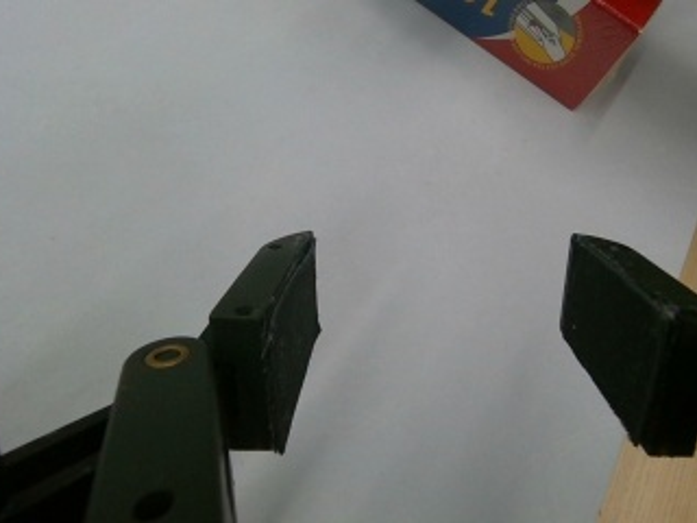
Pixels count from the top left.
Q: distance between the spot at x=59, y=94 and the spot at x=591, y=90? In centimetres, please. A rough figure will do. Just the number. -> 24
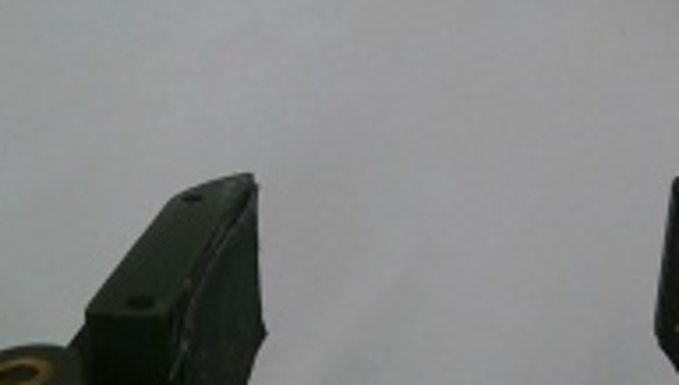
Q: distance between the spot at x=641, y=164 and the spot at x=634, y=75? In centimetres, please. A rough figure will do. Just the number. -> 3
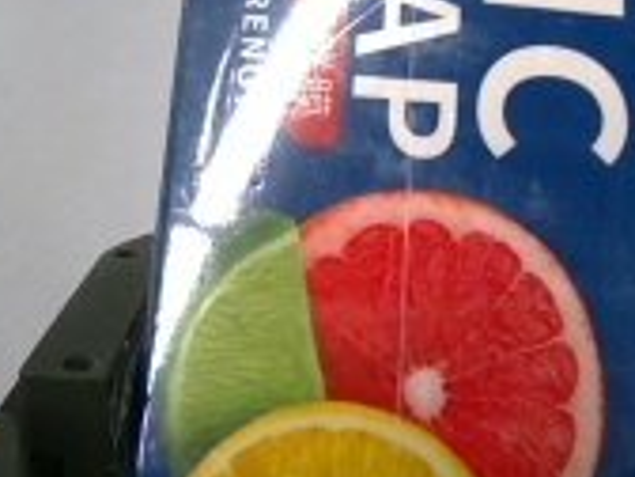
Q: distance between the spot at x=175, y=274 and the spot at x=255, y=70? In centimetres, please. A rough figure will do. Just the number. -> 2
